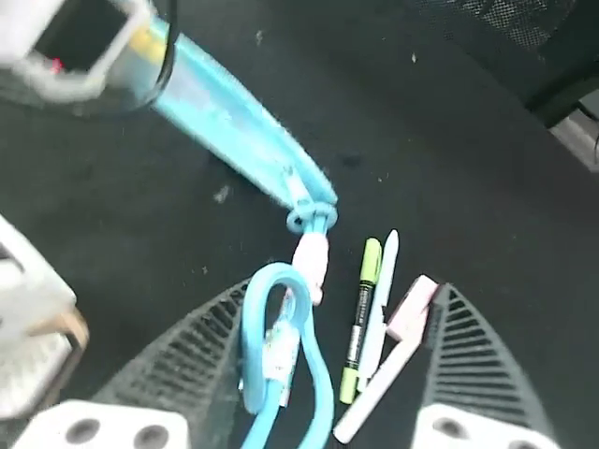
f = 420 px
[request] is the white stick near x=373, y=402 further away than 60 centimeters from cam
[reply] No
